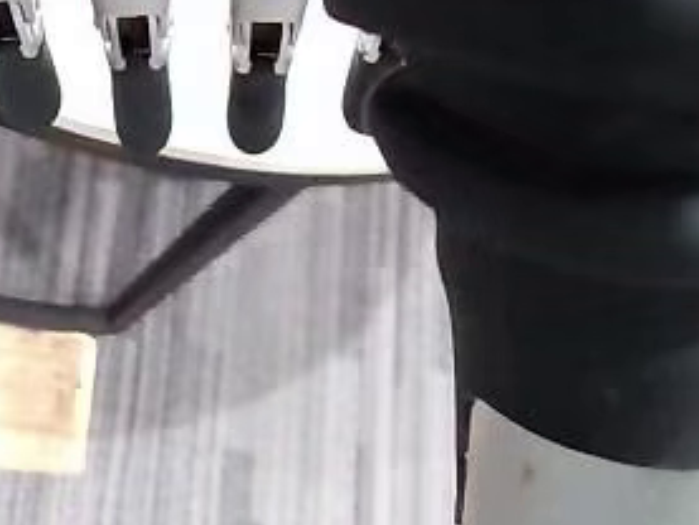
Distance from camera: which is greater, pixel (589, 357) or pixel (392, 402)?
pixel (392, 402)
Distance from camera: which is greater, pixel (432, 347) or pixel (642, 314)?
pixel (432, 347)
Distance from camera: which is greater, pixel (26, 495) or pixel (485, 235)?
pixel (26, 495)
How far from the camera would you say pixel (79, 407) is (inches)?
23.4 in
